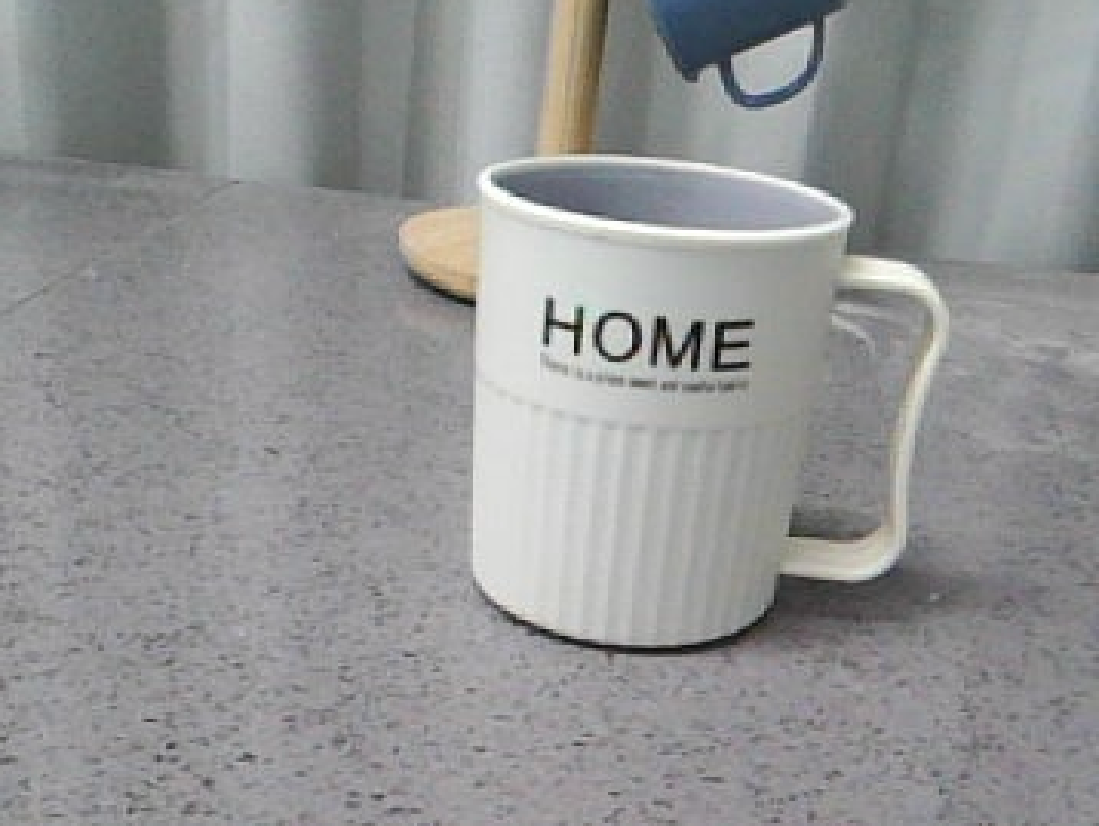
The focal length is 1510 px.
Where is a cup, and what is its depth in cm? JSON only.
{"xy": [661, 397], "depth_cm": 31.5}
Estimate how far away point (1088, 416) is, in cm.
53.4
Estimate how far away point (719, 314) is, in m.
0.308
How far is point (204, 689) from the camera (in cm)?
31.0
